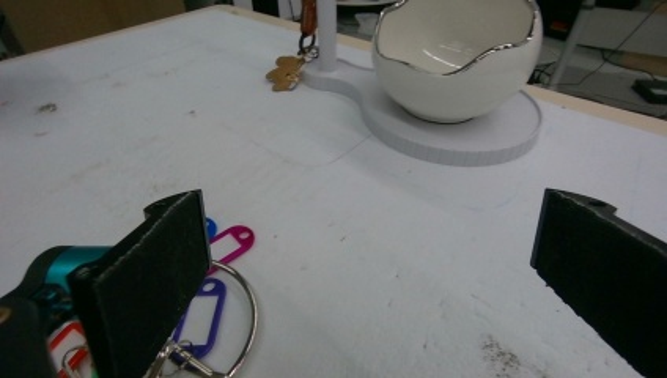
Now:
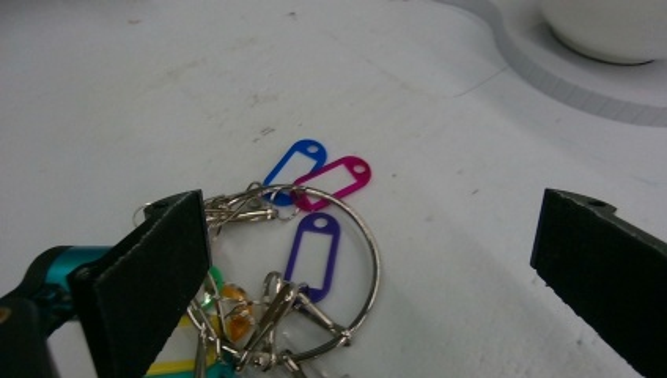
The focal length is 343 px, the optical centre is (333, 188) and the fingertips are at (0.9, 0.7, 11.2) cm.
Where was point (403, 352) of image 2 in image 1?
out of view
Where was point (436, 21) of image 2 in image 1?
[314, 105]
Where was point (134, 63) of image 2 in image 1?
[38, 171]
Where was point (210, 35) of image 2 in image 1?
[114, 138]
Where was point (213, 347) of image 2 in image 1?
out of view
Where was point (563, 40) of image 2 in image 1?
[408, 110]
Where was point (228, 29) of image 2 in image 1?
[133, 131]
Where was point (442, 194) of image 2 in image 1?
[315, 245]
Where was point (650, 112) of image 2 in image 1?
[473, 156]
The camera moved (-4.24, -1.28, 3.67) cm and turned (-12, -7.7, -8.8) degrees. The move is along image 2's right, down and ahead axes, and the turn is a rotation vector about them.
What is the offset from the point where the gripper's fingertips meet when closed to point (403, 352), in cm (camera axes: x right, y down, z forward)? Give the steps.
Same point in image 1: out of view, so can't triangulate
Depth by eye ≈ 13.8 cm
Right of the camera = (x − centre x) × depth / focal length = (403 − 333) × 13.8 / 343 = 2.8 cm
Down from the camera = (y − centre y) × depth / focal length = (352 − 188) × 13.8 / 343 = 6.6 cm
Offset = (right, down, depth) − fingertips = (2.8, 6.6, 13.8) − (0.9, 0.7, 11.2) = (1.9, 5.9, 2.6) cm
Between the fingers? no
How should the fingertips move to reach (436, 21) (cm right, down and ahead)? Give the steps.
Same point in image 1: (314, 105)
Lens distortion: small
Without the rotation = (314, 105) rotated by (12, 7.7, 8.8) degrees = (380, 25)
Parallax in x = 380 − 436 = -56 px
Pixels from centre = 380 − 333 = 47 px
Depth = (focal length × move right − pixels from centre × move ahead) / parallax = (343 × (-4.24) − 47 × 3.67) / (-56) = (-1454.32 − 172.49) / (-56) = -1626.81 / (-56) = 29.1 cm
Right of the camera ≈ 8.9 cm
Down from the camera ≈ -14.3 cm
Offset = (right, down, depth) − fingertips = (8.9, -14.3, 29.1) − (0.9, 0.7, 11.2) = (8.0, -15.0, 17.9) cm
Between the fingers? no
